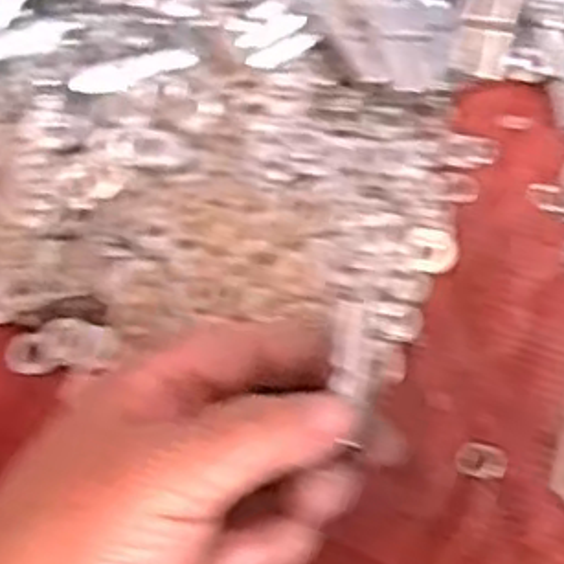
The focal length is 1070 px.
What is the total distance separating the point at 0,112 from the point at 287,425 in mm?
179

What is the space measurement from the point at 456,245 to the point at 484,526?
0.341 ft

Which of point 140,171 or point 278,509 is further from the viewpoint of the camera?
point 140,171

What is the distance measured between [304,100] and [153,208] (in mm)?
76

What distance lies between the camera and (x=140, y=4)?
41.6 centimetres

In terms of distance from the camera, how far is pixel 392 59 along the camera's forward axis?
1.384ft

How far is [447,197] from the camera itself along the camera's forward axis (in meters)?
0.404

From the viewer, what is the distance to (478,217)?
40.1 centimetres

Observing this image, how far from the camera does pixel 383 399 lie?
37.0 centimetres

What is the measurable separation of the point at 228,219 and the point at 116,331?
0.058m

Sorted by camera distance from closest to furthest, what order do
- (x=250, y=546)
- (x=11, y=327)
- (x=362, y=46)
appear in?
(x=250, y=546)
(x=11, y=327)
(x=362, y=46)

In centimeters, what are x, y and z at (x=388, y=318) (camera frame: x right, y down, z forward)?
(3.8, 1.3, 38.5)

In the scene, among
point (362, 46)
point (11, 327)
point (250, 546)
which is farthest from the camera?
point (362, 46)

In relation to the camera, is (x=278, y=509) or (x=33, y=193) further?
(x=33, y=193)

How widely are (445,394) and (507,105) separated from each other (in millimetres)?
123

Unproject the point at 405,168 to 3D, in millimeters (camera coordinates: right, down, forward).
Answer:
(46, -43, 409)

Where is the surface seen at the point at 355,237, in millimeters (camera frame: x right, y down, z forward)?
(27, -16, 395)

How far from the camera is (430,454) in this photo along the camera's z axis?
1.204 ft

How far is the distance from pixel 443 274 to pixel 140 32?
148mm

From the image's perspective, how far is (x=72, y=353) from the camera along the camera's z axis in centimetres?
37.8

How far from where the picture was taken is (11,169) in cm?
39.1

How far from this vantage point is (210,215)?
0.390 metres

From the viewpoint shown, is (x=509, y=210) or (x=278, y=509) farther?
(x=509, y=210)
